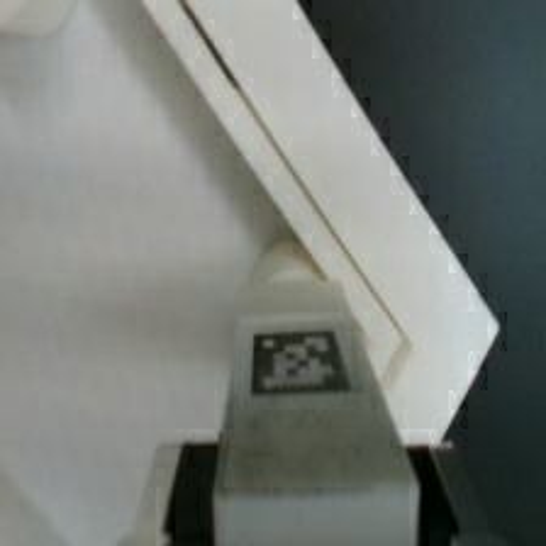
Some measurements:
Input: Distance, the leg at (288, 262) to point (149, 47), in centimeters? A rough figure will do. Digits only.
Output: 7
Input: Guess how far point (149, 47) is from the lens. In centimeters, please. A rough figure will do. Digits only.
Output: 14
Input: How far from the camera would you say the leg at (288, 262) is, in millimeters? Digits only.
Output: 131
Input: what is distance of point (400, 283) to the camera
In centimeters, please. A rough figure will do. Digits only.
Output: 12
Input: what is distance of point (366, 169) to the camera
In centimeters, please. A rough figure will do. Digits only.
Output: 11
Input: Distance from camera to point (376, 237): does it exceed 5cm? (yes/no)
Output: yes
